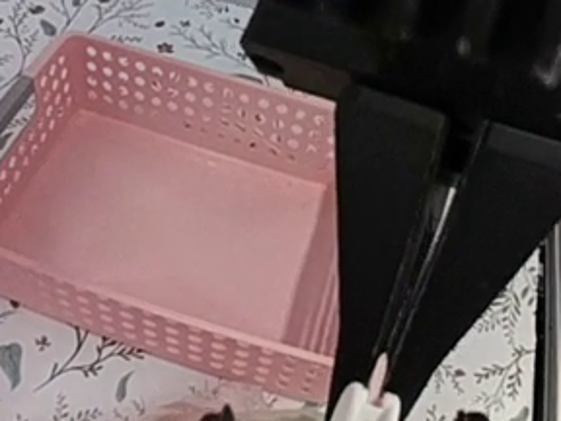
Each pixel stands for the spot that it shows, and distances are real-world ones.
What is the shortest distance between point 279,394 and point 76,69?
0.30 m

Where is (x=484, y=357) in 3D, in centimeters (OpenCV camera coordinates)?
(15.0, 11.4, 47.7)

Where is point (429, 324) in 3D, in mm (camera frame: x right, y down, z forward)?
(27, 21, 118)

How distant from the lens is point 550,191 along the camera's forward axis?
0.350 ft

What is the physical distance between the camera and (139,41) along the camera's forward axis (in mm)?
635

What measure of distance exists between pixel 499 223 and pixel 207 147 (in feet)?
1.52

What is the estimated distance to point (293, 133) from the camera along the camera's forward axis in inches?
20.64

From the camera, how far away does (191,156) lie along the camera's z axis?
553 mm

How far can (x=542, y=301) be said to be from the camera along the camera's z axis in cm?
53.3

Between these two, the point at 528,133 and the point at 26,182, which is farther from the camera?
the point at 26,182

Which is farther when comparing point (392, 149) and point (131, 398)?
point (131, 398)

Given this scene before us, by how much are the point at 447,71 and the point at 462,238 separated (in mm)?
30

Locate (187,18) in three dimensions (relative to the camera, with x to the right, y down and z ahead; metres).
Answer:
(-0.099, -0.199, 0.672)

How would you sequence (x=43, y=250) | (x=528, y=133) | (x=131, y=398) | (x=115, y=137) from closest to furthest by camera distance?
(x=528, y=133), (x=131, y=398), (x=43, y=250), (x=115, y=137)

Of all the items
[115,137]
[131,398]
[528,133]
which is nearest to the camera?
[528,133]

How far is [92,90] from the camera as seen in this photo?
54.4 centimetres

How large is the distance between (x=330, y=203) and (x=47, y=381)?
0.26 m

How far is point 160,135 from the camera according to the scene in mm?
560

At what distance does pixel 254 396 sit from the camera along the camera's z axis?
439mm

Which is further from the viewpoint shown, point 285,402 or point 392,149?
point 285,402

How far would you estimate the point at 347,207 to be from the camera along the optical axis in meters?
0.12

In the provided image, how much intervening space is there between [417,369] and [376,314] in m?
0.01
